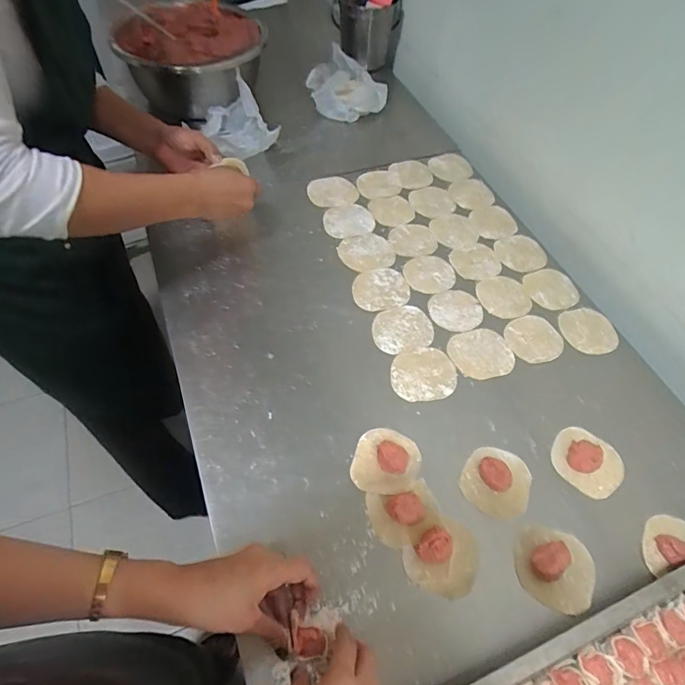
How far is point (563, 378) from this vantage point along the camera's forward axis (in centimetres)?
59.1

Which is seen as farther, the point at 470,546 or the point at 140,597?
the point at 470,546

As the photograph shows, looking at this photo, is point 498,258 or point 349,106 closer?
point 498,258

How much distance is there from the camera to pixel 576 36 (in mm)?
1045

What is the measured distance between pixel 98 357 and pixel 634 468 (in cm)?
82.8

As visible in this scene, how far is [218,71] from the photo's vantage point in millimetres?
787

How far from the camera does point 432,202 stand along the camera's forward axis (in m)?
0.765

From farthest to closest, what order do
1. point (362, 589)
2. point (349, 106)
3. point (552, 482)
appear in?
point (349, 106) > point (552, 482) > point (362, 589)

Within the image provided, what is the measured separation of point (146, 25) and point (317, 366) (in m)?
0.733

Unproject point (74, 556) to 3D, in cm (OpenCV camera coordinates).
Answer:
(-21.4, 17.1, 35.8)

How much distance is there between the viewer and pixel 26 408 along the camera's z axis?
4.559ft

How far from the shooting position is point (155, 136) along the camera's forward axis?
0.696m

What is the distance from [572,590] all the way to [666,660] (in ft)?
0.280

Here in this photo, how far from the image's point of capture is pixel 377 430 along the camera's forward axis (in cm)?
53.5

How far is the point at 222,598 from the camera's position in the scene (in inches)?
15.01

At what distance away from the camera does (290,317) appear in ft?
2.079

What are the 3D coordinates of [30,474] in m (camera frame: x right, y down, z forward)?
(-0.943, 0.397, 1.355)

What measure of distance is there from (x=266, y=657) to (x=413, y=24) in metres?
1.136

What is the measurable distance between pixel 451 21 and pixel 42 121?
0.879 metres

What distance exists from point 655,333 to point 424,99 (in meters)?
0.862

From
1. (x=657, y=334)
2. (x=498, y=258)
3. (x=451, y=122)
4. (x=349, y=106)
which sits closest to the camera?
(x=657, y=334)

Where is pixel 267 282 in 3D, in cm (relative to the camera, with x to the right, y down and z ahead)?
(-11.1, -8.9, 66.6)
